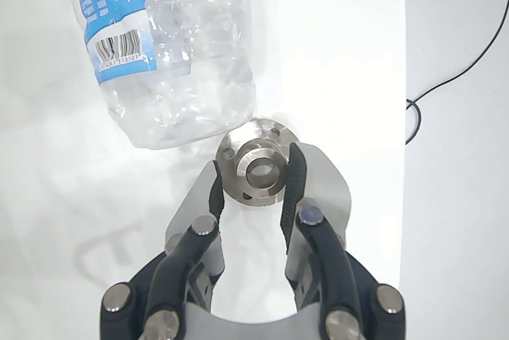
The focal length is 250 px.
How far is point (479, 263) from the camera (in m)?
0.90
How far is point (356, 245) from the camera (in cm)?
18.2
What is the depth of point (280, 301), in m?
0.19
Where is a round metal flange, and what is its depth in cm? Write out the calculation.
Position in the image: (251, 157)
Edges: (243, 203), (263, 118)
Size in pixels = √((263 - 243)² + (203 - 118)²) = 87 px
Actual size ≈ 4.4 cm
Depth = focal length · actual size / size in pixels = 250 · 4.4 / 87 = 12.6 cm
